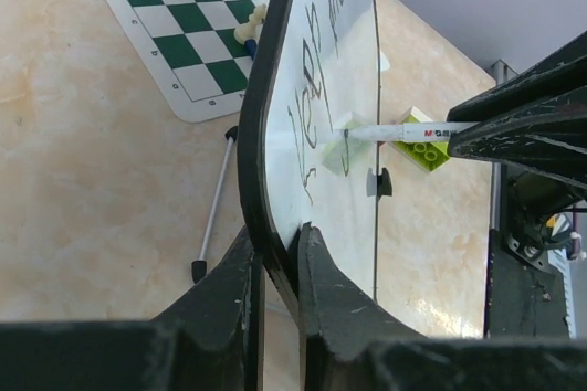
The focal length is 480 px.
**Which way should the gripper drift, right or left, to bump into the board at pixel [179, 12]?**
left

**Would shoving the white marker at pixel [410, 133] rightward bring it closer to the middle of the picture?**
no

